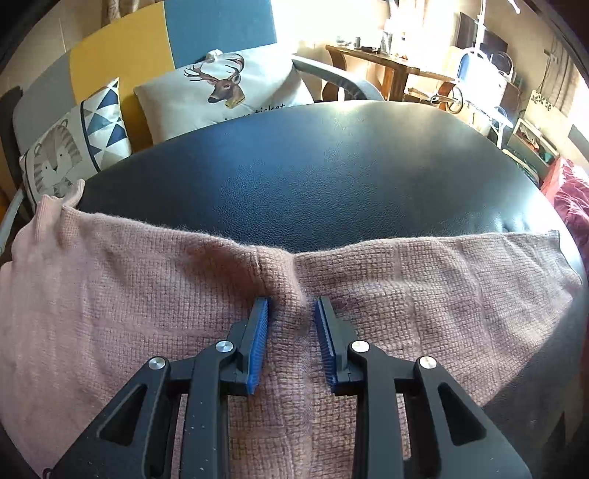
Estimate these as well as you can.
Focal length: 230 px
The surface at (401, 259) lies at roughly 13.1 centimeters from the camera.
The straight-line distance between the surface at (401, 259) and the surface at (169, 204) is 18.5 centimeters.
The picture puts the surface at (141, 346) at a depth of 10.6 centimeters.
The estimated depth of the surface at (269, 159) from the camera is 20.2 centimeters.
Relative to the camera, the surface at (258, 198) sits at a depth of 17.2 centimeters.
